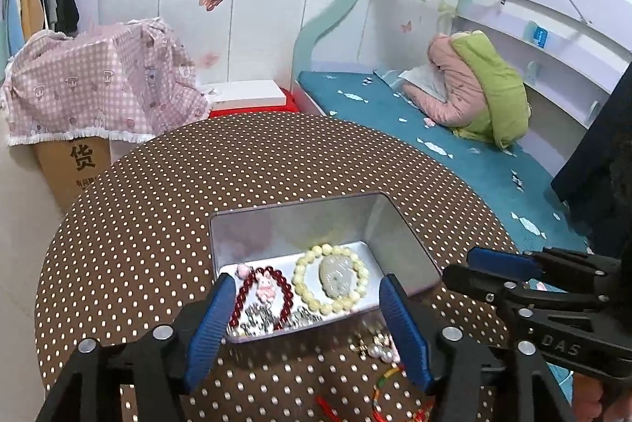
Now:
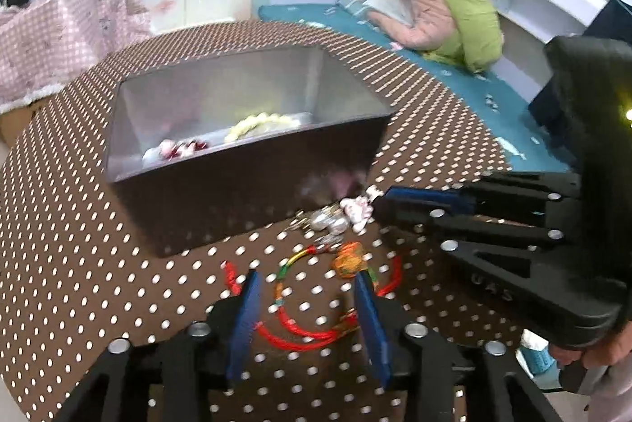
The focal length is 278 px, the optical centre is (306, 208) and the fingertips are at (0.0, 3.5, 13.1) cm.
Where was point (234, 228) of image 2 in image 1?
[306, 351]
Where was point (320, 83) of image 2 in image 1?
[379, 221]
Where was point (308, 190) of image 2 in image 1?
[365, 322]
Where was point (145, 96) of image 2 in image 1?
[230, 229]
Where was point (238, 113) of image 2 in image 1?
[306, 242]
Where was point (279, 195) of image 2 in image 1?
[343, 327]
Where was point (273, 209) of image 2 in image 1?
[337, 338]
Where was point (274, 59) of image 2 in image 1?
[342, 203]
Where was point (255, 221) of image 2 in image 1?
[322, 346]
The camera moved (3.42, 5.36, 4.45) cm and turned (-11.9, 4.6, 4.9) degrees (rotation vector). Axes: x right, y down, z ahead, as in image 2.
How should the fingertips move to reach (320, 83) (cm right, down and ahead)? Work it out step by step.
In image 1: (379, 221)
Lens distortion: too large to triangulate
Depth: about 19.6 cm
Right of the camera: about 1.0 cm
Down from the camera: about -9.5 cm
From the fingertips = (right, down, depth) - fingertips = (1.0, -9.5, 19.6) - (0.0, 3.5, 13.1) = (1.0, -13.0, 6.5) cm
Would the fingertips close on that exact spot? no
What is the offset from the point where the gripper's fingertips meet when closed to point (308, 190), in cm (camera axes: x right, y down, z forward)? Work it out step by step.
In image 1: (365, 322)
Lens distortion: too large to triangulate
Depth: about 15.4 cm
Right of the camera = (x - centre x) * depth / focal length = (308 - 306) * 15.4 / 278 = 0.1 cm
Down from the camera = (y - centre y) * depth / focal length = (190 - 208) * 15.4 / 278 = -1.0 cm
From the fingertips = (right, down, depth) - fingertips = (0.1, -1.0, 15.4) - (0.0, 3.5, 13.1) = (0.1, -4.5, 2.3) cm
Would the fingertips close on that exact spot? no
